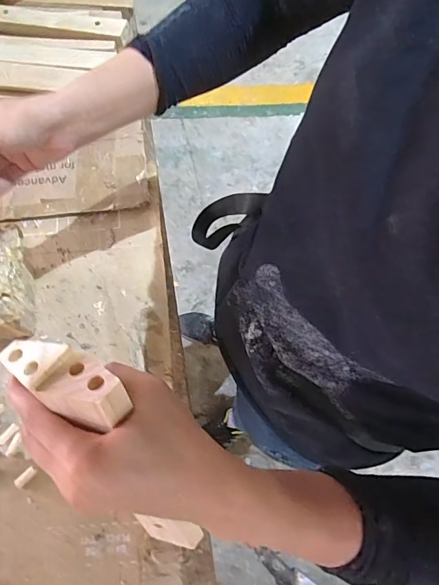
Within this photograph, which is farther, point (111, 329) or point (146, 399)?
point (111, 329)

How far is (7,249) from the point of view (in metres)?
0.405

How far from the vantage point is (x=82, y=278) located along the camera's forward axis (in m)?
0.551

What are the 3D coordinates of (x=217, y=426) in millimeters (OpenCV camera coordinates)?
(-32, 391, 1243)

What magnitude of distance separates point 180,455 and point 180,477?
0.037 ft

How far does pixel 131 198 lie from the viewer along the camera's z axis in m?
0.588

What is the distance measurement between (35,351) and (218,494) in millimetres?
135

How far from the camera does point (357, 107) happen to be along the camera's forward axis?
225 mm

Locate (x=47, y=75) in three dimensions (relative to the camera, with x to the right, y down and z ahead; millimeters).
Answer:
(-270, -336, 562)

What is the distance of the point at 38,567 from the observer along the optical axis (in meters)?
0.447

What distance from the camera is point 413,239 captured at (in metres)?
0.206

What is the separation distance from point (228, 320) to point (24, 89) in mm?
484

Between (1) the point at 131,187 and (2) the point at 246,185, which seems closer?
(1) the point at 131,187

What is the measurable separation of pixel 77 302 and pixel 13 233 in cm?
14.7

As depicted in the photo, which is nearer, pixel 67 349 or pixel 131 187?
pixel 67 349

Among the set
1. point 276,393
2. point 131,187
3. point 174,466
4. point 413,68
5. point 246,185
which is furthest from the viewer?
point 246,185

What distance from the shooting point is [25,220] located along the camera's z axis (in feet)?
1.834

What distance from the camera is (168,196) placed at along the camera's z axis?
4.842 feet

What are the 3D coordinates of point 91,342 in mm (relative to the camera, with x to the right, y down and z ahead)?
(-183, 64, 529)

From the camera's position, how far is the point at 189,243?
1407 mm

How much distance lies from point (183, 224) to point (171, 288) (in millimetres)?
893

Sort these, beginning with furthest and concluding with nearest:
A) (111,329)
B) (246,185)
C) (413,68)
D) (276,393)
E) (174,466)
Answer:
1. (246,185)
2. (111,329)
3. (276,393)
4. (174,466)
5. (413,68)

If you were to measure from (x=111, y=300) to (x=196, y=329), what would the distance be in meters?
0.748
